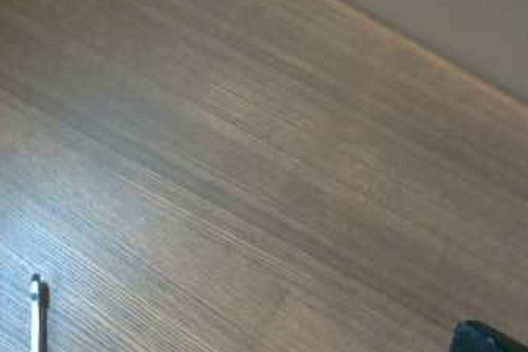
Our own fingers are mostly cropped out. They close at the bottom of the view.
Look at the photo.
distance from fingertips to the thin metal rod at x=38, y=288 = 28.6 centimetres
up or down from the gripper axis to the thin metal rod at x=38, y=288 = down
